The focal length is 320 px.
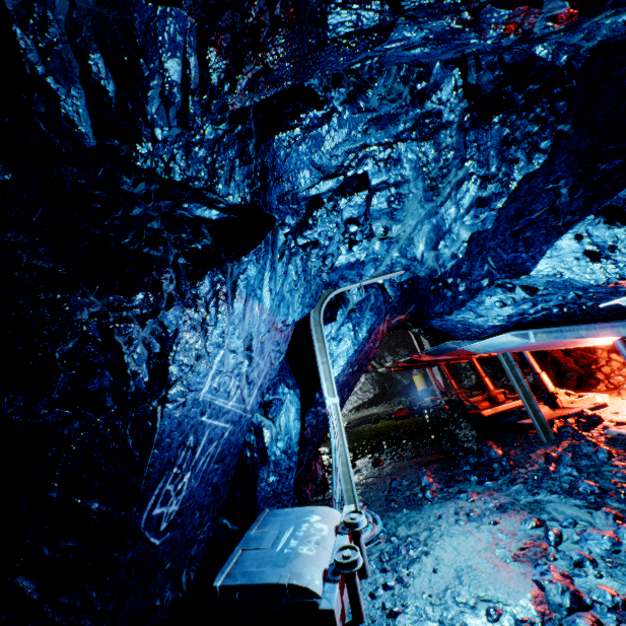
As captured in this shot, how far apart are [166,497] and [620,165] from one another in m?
4.63

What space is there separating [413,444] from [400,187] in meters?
7.70

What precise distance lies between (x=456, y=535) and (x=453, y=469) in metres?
2.44

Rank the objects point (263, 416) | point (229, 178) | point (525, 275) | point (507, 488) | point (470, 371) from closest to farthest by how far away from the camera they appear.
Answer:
point (229, 178) < point (525, 275) < point (263, 416) < point (507, 488) < point (470, 371)

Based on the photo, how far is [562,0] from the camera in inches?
38.4

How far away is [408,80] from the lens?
2.79 m

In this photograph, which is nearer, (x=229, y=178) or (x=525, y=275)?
(x=229, y=178)

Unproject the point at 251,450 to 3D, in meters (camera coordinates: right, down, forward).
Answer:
(-0.83, 1.85, 4.32)

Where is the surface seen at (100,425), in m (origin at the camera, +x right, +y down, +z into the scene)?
(-1.60, 0.85, 2.44)

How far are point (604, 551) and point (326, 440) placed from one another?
12.4 metres

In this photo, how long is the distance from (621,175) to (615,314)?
2872mm

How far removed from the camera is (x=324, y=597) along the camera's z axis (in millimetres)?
2785

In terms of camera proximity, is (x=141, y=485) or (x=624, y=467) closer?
(x=141, y=485)

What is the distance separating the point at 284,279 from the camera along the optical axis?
4.06m

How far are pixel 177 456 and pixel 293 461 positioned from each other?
216cm

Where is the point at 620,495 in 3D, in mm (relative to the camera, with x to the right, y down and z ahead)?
(3662, 2177, 3829)

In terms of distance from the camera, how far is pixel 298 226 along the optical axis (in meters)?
3.80

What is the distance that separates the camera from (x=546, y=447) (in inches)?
220

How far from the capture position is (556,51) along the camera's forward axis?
1.51 meters

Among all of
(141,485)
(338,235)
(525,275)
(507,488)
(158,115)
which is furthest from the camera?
(507,488)

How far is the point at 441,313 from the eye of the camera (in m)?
5.16

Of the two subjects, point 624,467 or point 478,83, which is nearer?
point 478,83

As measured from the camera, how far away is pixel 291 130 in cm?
288
